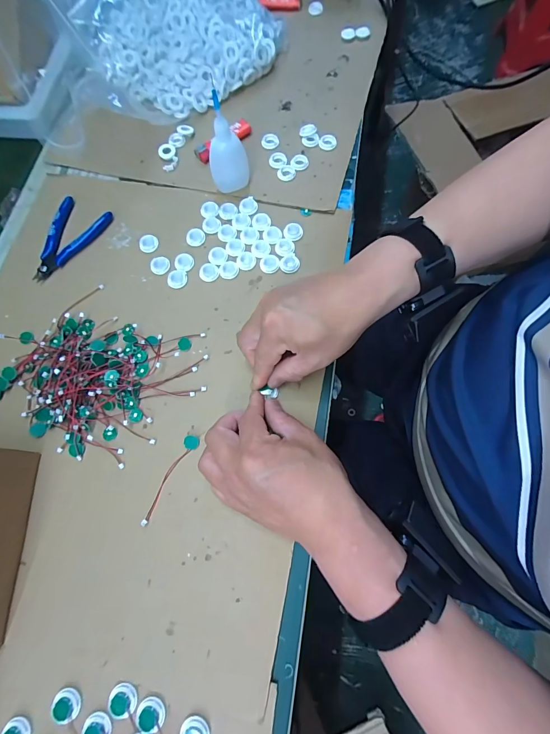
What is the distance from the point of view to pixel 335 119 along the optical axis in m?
0.466

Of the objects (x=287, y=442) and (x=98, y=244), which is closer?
(x=287, y=442)

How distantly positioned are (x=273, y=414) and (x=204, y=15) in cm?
56.2

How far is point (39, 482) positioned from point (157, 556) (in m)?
0.142

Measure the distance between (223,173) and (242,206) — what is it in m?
0.041

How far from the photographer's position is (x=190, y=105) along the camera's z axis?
1.549 ft

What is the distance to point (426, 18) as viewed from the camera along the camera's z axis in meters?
1.596

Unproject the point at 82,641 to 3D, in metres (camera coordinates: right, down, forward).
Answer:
(-0.167, 0.238, 0.293)

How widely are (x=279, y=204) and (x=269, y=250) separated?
0.227 feet

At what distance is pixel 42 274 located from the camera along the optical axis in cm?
40.7

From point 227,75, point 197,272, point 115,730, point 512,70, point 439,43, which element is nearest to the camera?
point 115,730

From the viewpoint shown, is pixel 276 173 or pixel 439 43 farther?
pixel 439 43

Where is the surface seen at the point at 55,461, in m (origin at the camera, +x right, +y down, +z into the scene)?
(-0.222, 0.096, 0.342)

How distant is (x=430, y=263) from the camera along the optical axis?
285mm

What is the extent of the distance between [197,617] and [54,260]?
1.366 feet

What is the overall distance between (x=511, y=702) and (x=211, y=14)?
2.545ft

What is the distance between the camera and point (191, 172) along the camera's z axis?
1.453ft

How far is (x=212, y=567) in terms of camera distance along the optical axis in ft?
1.003

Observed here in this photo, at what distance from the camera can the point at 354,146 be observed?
1.464 feet

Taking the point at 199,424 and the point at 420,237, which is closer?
the point at 420,237

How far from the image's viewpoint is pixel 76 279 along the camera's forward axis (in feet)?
1.329

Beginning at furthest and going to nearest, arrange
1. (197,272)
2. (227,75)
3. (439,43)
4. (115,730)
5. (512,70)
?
(439,43), (512,70), (227,75), (197,272), (115,730)

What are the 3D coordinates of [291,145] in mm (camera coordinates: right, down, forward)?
(22, -295, 449)
